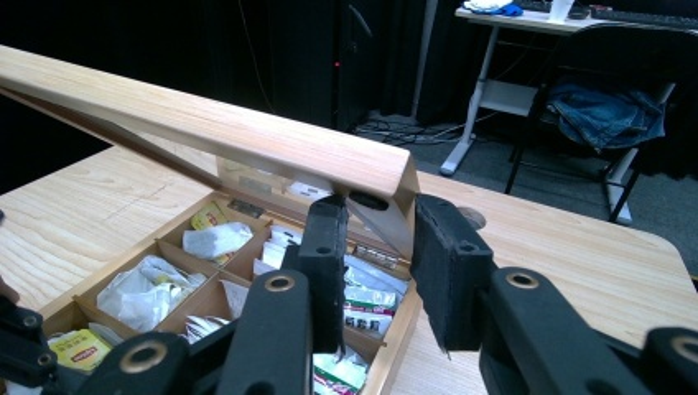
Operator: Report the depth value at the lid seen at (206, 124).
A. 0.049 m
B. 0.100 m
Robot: B
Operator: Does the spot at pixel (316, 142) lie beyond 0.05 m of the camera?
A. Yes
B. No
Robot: A
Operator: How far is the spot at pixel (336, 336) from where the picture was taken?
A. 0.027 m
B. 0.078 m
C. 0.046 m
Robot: B
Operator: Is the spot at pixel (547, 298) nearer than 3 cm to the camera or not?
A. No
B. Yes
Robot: A
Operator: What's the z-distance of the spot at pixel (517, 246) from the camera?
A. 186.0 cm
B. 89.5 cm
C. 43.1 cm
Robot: C
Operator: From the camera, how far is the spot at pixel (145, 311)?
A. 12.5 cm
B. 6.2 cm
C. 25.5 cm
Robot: C
